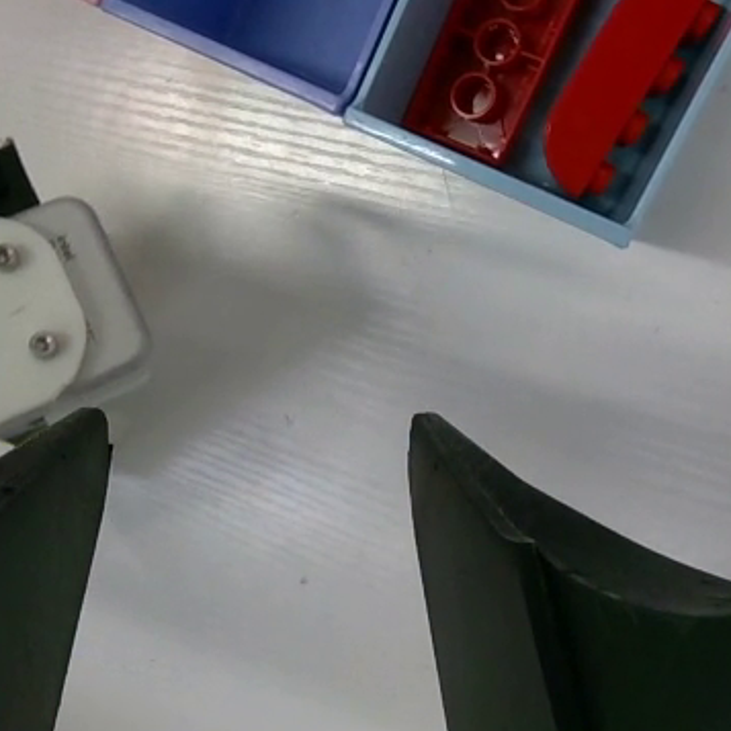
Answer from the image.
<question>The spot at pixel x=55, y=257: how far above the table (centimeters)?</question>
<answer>Its height is 13.2 cm.</answer>
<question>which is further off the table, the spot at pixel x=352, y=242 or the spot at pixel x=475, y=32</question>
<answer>It's the spot at pixel x=475, y=32.</answer>
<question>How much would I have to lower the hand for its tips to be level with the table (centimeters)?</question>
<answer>The drop is 13.6 cm.</answer>
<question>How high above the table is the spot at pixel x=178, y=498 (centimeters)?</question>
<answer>Its height is 0.0 cm.</answer>
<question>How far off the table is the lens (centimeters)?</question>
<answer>It's 27.0 cm up.</answer>
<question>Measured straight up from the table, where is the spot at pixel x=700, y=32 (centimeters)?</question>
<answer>Its height is 3.1 cm.</answer>
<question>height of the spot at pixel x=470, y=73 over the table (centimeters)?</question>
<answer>It's 1.7 cm up.</answer>
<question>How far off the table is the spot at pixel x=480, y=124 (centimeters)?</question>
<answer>Its height is 1.7 cm.</answer>
